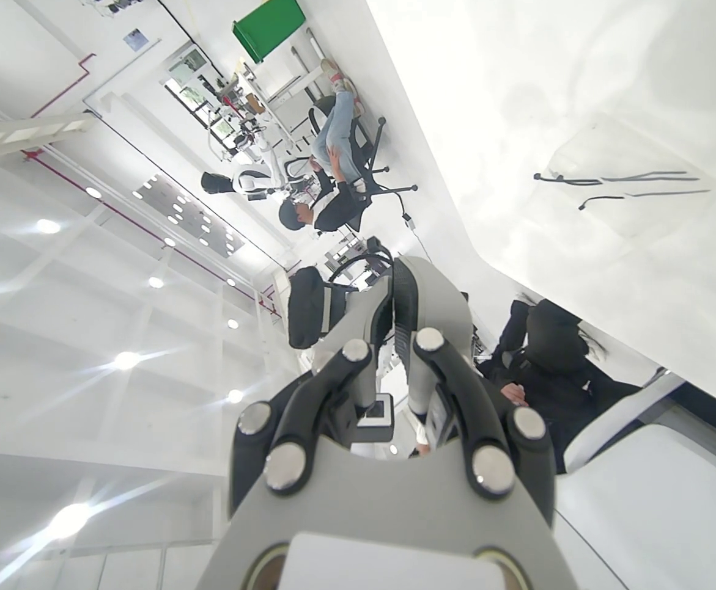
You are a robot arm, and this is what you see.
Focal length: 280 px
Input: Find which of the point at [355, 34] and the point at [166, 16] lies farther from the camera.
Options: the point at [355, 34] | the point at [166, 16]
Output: the point at [166, 16]
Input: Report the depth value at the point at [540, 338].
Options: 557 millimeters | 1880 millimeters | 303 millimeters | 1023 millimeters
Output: 1023 millimeters
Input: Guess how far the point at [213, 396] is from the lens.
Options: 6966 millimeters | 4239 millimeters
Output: 4239 millimeters
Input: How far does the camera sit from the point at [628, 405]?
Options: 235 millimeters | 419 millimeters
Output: 419 millimeters
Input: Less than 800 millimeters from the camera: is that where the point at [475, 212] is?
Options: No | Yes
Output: Yes
